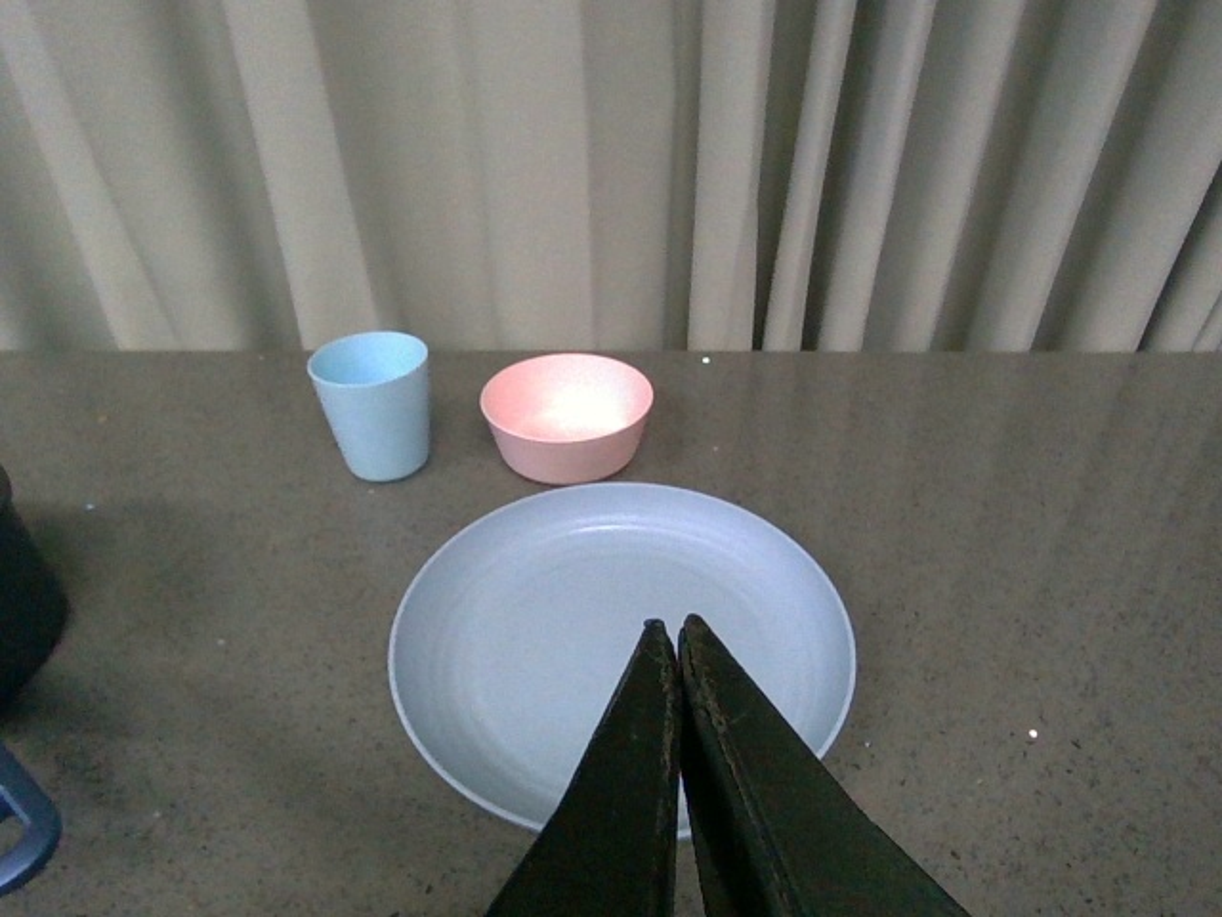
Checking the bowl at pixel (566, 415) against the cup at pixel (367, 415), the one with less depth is the cup.
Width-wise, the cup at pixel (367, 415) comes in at 65 mm.
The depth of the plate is 392 mm.
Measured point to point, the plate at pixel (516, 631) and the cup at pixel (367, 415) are 178 mm apart.
